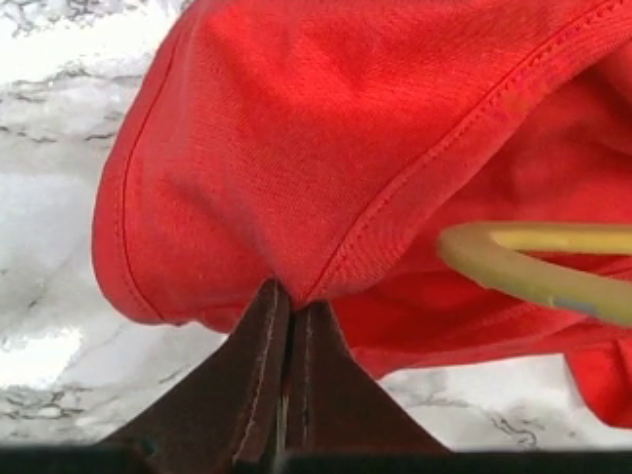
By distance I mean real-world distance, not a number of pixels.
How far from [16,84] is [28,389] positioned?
0.342 ft

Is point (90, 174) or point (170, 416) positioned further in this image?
point (90, 174)

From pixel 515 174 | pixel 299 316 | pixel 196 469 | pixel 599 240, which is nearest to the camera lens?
pixel 196 469

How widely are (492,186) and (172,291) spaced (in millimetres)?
88

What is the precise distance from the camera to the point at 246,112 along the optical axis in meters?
0.141

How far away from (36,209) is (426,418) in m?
0.161

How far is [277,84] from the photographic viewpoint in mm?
139

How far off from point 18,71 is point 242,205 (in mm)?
149

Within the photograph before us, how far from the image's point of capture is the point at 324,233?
0.132 metres

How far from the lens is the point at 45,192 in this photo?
260 mm

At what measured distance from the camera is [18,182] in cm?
25.8

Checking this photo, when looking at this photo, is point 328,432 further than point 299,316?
No

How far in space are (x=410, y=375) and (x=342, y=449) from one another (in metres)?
0.217

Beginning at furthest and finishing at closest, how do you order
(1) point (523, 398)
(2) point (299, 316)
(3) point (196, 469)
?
(1) point (523, 398) → (2) point (299, 316) → (3) point (196, 469)

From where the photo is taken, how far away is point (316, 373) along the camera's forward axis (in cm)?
10.0

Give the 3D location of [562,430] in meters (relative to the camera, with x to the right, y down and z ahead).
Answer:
(0.098, 0.076, 0.302)

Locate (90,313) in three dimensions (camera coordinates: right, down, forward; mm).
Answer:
(-78, 26, 268)

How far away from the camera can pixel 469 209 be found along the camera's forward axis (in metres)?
0.197

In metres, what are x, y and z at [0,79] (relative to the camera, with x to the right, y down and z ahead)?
(-0.104, -0.052, 0.253)

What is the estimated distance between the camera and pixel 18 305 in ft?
0.865

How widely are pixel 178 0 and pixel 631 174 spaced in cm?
15.6

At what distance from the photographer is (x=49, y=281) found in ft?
0.867

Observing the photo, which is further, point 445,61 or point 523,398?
point 523,398
